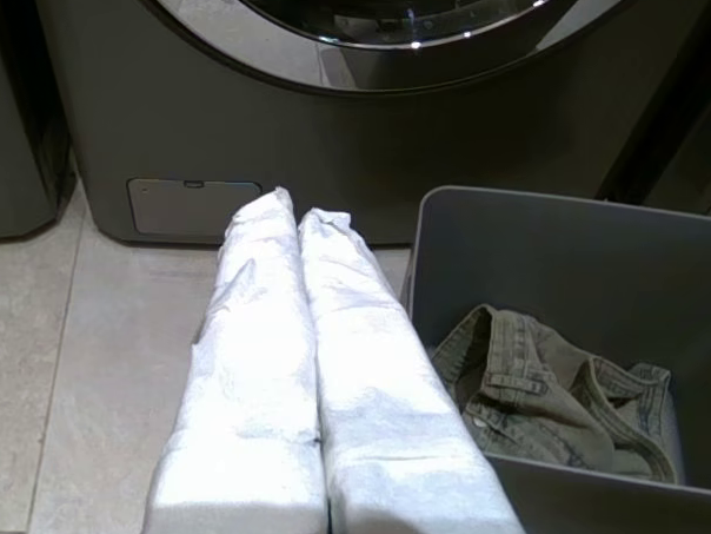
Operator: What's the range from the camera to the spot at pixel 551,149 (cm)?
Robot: 92.3
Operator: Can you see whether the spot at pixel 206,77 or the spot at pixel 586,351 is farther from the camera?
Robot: spot at pixel 586,351
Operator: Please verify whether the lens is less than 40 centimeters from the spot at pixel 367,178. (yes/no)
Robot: No.
